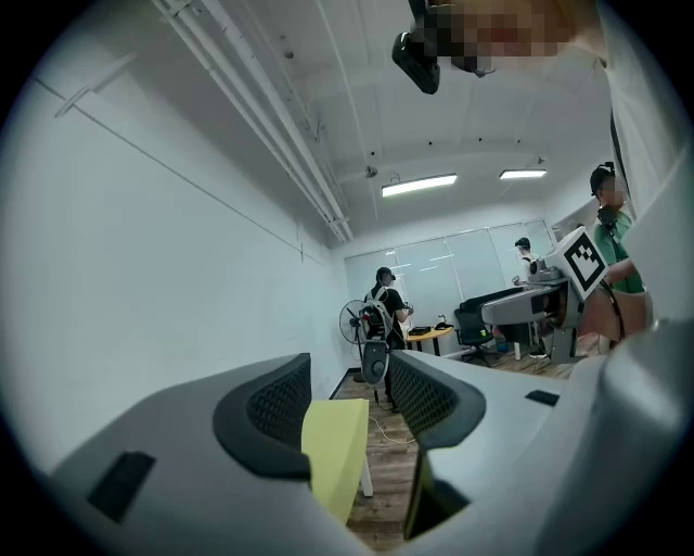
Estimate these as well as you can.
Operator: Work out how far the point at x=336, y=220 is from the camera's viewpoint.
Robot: about 2.54m
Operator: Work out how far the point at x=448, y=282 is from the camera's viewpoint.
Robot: about 2.93m
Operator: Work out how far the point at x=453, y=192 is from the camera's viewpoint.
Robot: about 3.24m
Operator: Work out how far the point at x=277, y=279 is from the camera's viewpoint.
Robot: about 1.51m
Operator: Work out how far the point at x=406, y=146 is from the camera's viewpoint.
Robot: about 2.29m
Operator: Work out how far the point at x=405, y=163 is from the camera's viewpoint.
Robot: about 2.53m
